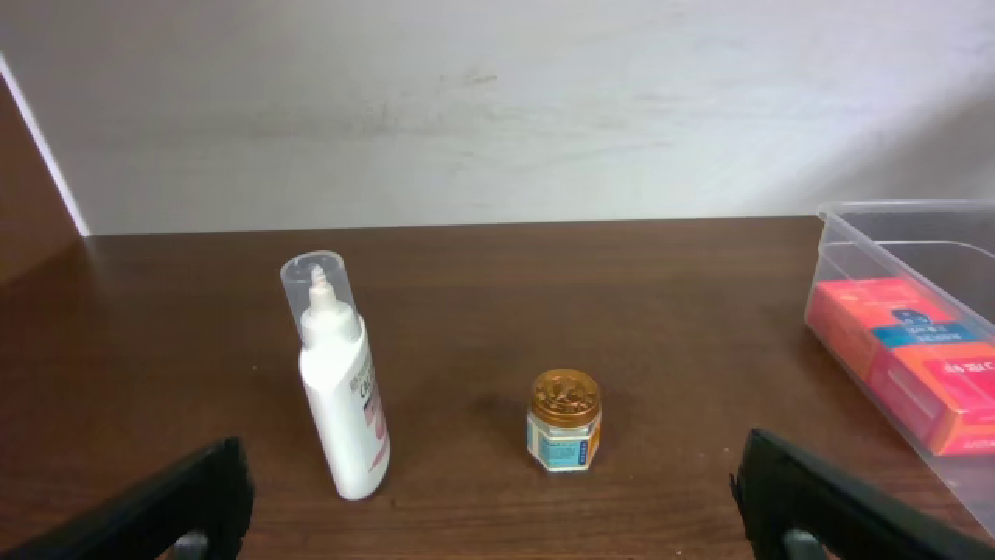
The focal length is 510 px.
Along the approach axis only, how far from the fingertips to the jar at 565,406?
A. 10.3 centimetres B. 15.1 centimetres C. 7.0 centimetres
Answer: B.
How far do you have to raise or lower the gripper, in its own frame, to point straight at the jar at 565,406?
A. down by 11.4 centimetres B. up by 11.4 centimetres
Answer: A.
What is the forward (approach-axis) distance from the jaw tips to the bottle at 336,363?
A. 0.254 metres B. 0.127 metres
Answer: B.
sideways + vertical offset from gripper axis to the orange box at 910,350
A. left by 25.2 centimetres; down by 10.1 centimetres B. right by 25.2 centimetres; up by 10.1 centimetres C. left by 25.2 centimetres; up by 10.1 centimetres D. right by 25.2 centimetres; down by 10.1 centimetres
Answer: D.
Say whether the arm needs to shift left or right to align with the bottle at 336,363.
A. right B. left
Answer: B.
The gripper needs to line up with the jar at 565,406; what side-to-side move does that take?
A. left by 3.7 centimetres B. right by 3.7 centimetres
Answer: B.
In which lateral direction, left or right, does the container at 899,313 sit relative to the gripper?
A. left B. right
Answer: B.
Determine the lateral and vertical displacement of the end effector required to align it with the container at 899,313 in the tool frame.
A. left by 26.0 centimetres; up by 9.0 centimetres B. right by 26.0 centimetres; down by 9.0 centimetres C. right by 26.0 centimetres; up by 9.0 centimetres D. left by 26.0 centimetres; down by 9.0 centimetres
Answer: B.
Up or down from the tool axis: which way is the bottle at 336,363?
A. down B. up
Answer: A.
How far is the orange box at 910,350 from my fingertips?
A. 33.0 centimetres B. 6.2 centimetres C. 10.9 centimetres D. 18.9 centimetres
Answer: A.
